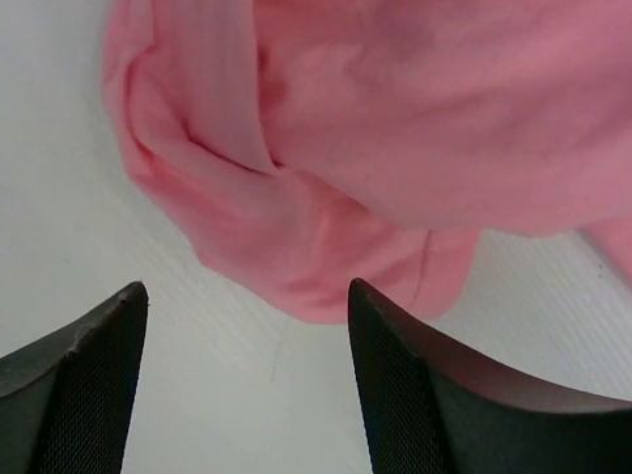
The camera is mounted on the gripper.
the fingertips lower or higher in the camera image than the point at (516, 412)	Higher.
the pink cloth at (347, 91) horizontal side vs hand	Right.
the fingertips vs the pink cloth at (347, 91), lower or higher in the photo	Lower.
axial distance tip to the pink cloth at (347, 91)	83 mm.
